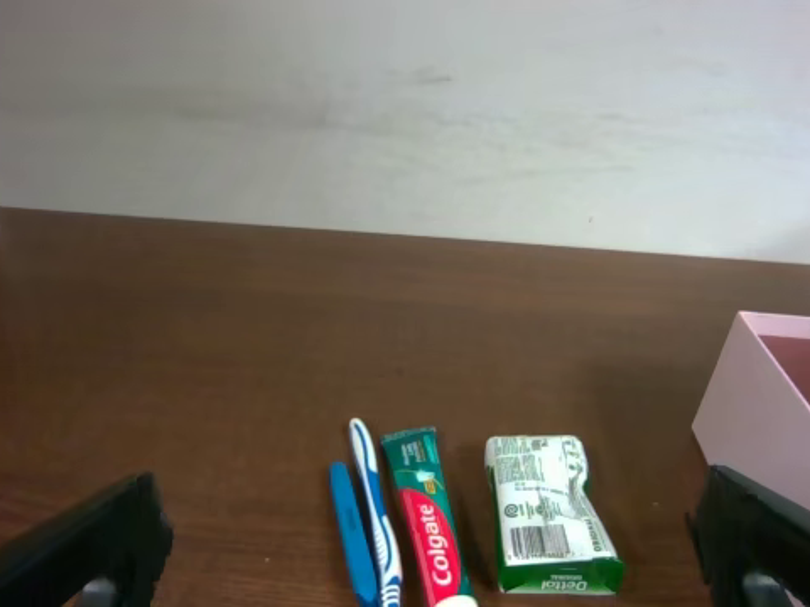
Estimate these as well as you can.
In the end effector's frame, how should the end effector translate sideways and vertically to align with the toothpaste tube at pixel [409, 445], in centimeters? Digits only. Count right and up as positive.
(-1.6, -14.8)
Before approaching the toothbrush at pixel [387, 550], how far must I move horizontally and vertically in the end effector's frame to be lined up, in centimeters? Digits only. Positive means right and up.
(-2.3, -15.0)
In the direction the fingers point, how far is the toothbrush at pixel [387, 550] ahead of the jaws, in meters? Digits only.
0.113
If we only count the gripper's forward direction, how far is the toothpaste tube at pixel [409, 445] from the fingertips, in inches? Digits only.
7.3
